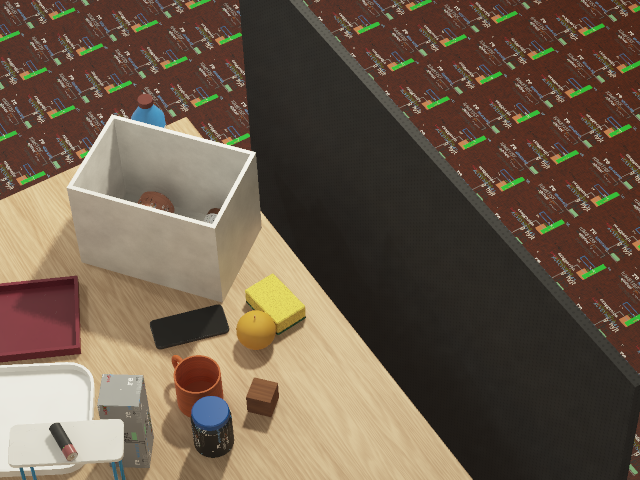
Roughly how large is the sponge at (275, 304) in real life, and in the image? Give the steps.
Real span ≈ 11.0 cm
Endpoints: (256, 284), (295, 324)
Span in pixels = √((295 - 256)² + (324 - 284)²) = 56 px
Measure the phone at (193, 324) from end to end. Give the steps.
Real span ≈ 14.0 cm
Endpoints: (153, 335), (225, 317)
Span in pixels = √((225 - 153)² + (335 - 317)²) = 74 px
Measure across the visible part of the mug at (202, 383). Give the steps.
Real span ≈ 8.4 cm
Endpoints: (175, 387), (221, 381)
Span in pixels = √((221 - 175)² + (387 - 381)²) = 46 px
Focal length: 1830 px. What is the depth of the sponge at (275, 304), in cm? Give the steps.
Depth = focal length · real span / span in pixels = 1830 · 11.0 / 56 = 359.5 cm
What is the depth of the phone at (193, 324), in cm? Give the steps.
Depth = focal length · real span / span in pixels = 1830 · 14.0 / 74 = 346.2 cm
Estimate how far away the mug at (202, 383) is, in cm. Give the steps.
Depth = focal length · real span / span in pixels = 1830 · 8.4 / 46 = 334.2 cm
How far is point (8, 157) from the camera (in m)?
4.960
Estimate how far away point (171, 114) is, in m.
5.047
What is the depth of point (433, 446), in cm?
329.0
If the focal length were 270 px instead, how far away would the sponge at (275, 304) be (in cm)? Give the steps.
Depth = focal length · real span / span in pixels = 270 · 11.0 / 56 = 53.0 cm
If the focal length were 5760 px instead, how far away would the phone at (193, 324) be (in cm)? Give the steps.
Depth = focal length · real span / span in pixels = 5760 · 14.0 / 74 = 1089.7 cm
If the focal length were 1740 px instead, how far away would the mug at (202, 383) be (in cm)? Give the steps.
Depth = focal length · real span / span in pixels = 1740 · 8.4 / 46 = 317.7 cm
